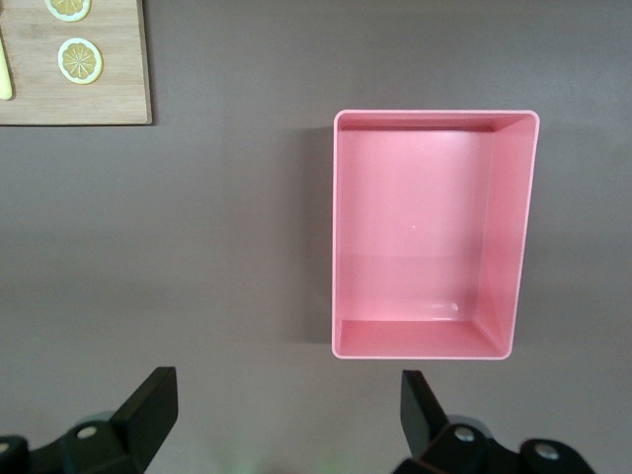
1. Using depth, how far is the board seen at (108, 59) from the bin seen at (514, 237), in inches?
Best guess: 23.5 inches.
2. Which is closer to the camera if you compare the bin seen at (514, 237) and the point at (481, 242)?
It's the bin seen at (514, 237).
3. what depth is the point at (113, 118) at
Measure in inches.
Approximately 21.3 inches.
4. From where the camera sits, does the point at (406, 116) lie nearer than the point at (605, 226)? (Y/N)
Y
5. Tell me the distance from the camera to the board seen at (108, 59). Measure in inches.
The camera is 20.6 inches from the board seen at (108, 59).
